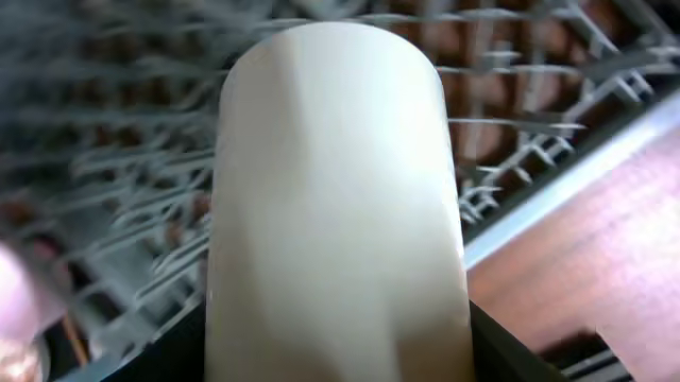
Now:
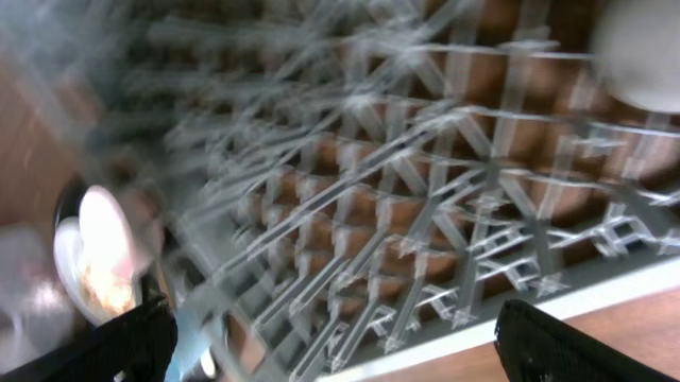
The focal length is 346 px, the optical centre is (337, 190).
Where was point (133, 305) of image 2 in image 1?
[36, 370]
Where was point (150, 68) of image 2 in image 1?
[47, 107]
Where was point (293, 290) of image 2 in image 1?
hidden
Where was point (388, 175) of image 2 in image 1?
hidden
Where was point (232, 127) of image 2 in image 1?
[141, 156]
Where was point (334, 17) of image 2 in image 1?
[227, 50]
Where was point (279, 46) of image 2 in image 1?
[181, 78]
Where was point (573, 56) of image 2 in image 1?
hidden
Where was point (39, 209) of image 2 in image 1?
out of view
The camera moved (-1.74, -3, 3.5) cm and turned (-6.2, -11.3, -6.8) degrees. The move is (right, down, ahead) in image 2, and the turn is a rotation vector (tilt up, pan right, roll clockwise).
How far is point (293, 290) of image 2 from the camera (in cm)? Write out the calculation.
Match in image 1: hidden, so can't triangulate
Depth ≈ 33.5 cm
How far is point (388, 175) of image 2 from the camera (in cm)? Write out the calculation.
Match in image 1: hidden, so can't triangulate
Depth ≈ 28.4 cm
